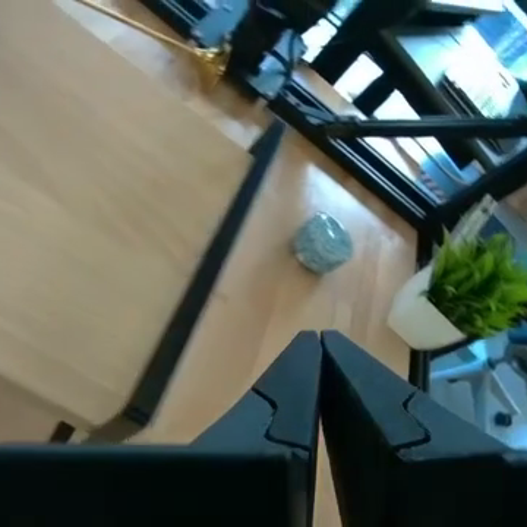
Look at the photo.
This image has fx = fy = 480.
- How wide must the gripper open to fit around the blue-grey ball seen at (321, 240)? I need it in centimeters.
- 6.2 cm
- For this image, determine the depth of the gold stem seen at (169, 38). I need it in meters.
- 0.562 m
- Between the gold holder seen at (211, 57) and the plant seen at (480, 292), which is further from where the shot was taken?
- the gold holder
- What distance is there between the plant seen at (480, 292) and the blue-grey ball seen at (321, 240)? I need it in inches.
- 6.6 in
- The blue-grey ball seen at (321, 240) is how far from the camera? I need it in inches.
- 19.5 in
